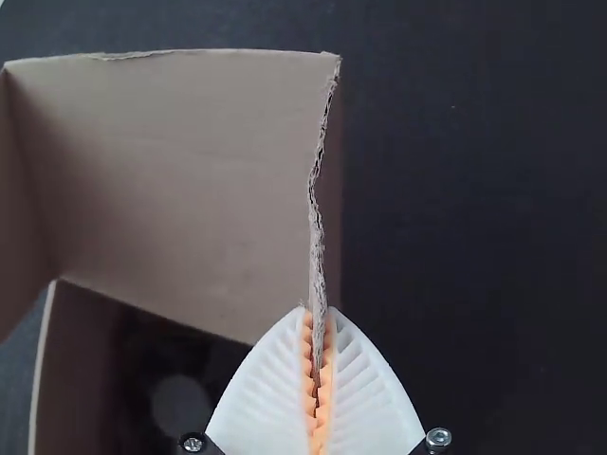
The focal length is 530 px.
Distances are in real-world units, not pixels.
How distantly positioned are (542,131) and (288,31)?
0.19m

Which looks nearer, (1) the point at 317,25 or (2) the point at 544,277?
(2) the point at 544,277

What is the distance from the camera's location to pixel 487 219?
0.29 m

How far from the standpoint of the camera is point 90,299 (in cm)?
27.8

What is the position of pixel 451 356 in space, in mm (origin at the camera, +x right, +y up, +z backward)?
(79, -66, -278)

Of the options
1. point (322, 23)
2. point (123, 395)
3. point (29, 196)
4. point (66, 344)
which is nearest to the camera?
point (29, 196)

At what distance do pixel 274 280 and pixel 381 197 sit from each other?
0.13 metres

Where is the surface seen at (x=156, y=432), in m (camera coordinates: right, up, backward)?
(-0.096, -0.121, -0.292)

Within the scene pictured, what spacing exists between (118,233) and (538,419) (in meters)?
0.24

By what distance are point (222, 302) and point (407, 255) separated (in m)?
0.12

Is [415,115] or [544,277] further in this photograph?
[415,115]

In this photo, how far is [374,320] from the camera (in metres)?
0.29

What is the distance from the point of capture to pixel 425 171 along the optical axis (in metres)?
0.30

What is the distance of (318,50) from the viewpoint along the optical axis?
1.134 feet

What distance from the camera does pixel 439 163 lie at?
30.4 centimetres

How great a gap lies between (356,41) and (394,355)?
0.21 metres

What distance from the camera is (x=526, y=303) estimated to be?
0.27m

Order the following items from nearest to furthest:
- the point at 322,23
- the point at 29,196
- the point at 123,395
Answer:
the point at 29,196 → the point at 123,395 → the point at 322,23

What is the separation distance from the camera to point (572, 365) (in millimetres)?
255

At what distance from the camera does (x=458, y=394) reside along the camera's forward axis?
10.70 inches

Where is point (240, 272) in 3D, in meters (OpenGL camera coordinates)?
(-0.028, -0.013, -0.208)

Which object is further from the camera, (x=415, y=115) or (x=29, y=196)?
(x=415, y=115)

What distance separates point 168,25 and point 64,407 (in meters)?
0.31
